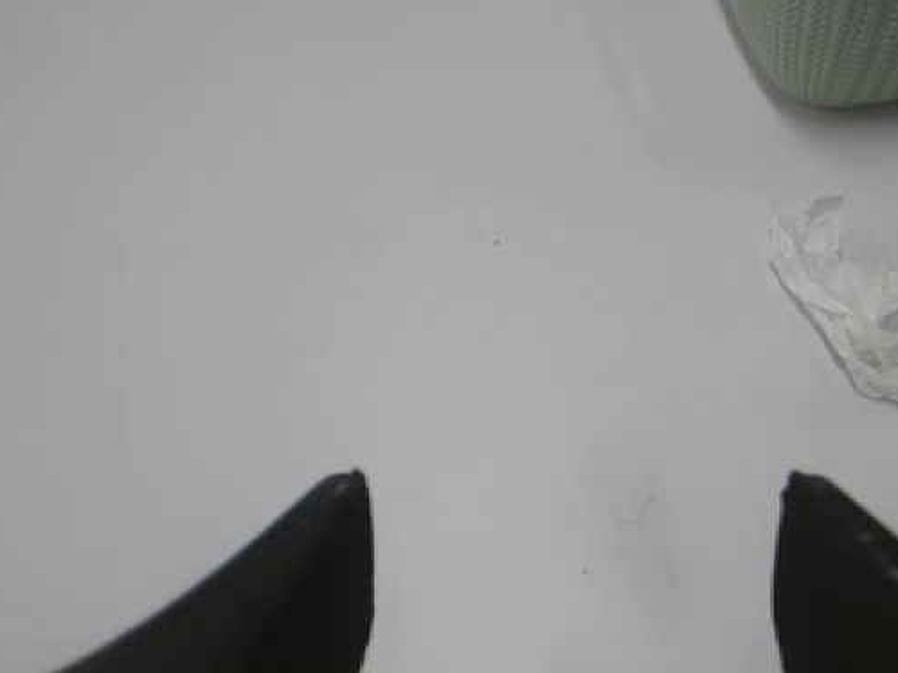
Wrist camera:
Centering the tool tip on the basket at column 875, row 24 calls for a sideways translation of 4.8 in to the right.
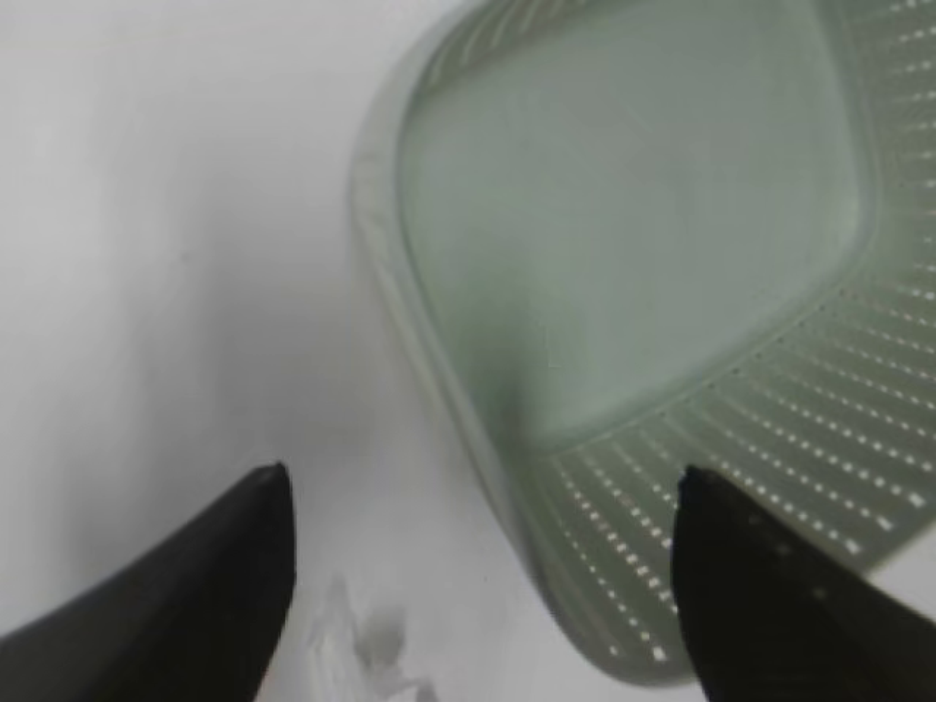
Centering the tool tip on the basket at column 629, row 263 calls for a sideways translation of 2.0 in to the right.
